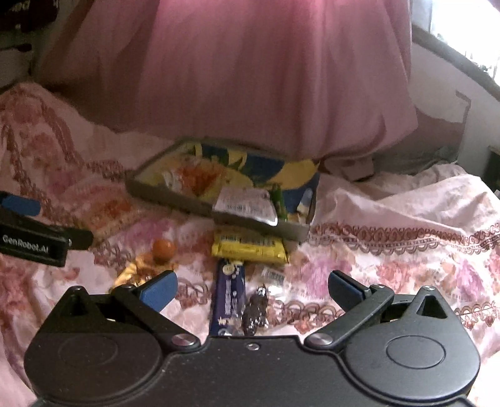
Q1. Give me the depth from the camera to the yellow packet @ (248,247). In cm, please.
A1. approximately 32.7 cm

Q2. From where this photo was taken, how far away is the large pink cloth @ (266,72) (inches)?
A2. approximately 23.1 in

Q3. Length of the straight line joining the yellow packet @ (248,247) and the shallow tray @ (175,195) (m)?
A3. approximately 0.161 m

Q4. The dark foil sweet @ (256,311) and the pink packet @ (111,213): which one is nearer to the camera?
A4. the dark foil sweet

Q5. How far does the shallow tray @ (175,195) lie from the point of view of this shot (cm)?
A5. approximately 38.6 cm

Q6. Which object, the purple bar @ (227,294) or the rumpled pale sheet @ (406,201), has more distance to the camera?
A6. the rumpled pale sheet

